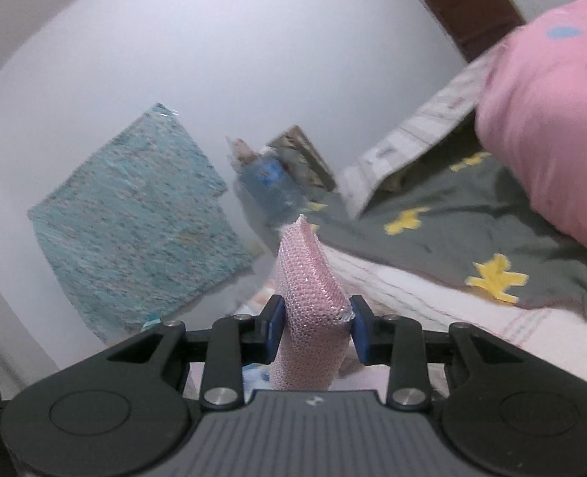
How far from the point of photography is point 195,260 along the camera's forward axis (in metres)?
1.910

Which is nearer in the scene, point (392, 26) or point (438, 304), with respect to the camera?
point (438, 304)

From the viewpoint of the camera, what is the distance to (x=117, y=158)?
1.777 meters

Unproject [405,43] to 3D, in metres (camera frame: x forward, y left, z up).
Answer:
(1.975, -0.805, 1.442)

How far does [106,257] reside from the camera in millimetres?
1810

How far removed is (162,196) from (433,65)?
2133mm

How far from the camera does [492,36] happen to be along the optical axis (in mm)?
1674

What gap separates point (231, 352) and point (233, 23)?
7.413 feet

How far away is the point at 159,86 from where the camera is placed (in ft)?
5.760

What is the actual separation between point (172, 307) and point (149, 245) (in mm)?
409

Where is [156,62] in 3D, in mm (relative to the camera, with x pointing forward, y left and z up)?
(1727, 902, 1123)

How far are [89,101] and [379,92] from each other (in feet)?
6.435

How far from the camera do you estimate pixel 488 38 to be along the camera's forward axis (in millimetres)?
1713

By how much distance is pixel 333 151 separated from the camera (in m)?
1.970

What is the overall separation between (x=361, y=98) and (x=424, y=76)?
0.577 meters

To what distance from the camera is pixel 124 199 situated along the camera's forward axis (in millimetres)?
1806

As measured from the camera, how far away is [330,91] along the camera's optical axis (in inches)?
75.86

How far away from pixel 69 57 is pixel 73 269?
1484 mm

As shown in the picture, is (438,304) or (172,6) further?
(172,6)

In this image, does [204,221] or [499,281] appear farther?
[204,221]

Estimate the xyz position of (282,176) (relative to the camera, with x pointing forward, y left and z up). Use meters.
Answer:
(1.825, 0.063, 0.355)
